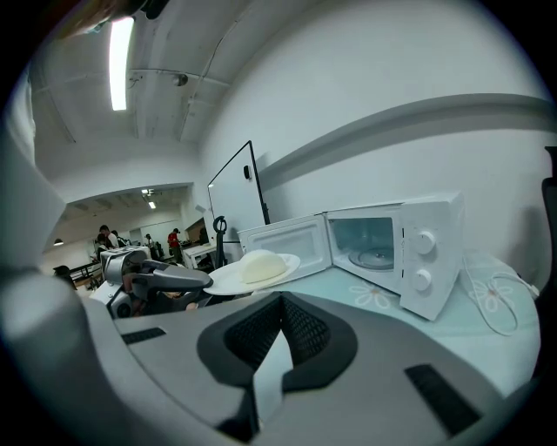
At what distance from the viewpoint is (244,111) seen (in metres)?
1.233

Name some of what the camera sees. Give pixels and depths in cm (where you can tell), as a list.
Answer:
- microwave (419, 247)
- plate (228, 282): 17.3 cm

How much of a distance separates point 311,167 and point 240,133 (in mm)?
993

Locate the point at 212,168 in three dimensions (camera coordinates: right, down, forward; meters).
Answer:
(-1.156, -0.959, 2.034)

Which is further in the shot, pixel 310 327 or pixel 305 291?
pixel 305 291

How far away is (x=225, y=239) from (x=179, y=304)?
66.54 inches

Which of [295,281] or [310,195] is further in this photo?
[310,195]

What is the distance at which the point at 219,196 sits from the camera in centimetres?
161.4

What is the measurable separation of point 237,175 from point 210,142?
1498mm

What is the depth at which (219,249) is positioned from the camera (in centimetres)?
115.5

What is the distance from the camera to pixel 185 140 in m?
2.356

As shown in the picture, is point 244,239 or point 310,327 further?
point 244,239

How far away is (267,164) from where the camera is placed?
1136 mm

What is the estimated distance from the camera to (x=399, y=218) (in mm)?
242

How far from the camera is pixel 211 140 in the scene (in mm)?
1938

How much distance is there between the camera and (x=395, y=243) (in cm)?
26.1

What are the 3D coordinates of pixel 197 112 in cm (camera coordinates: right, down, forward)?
(-152.2, -205.2, 175.4)

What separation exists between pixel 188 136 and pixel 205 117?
2.246 ft
